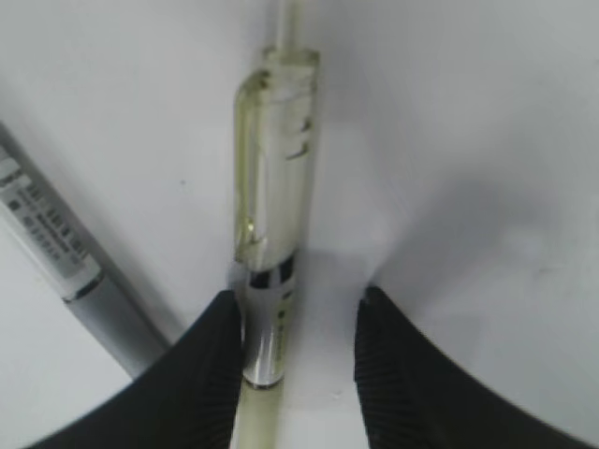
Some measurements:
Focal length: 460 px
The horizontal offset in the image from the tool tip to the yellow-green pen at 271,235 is 0.5 centimeters to the left.
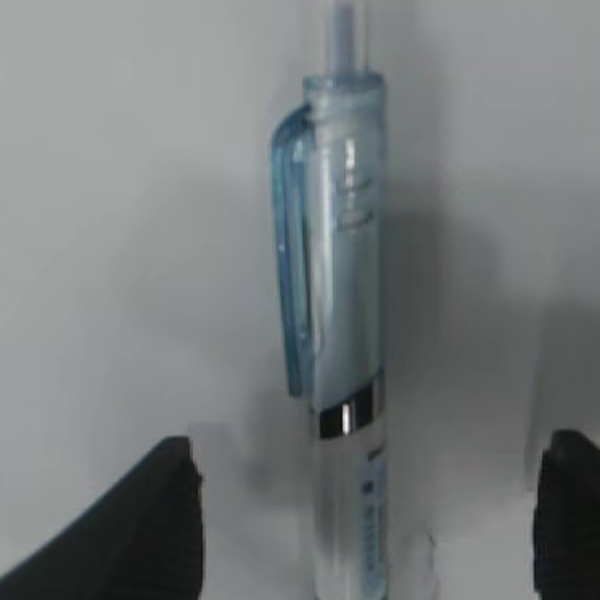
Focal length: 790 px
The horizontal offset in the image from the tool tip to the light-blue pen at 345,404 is 0.3 centimeters to the left.
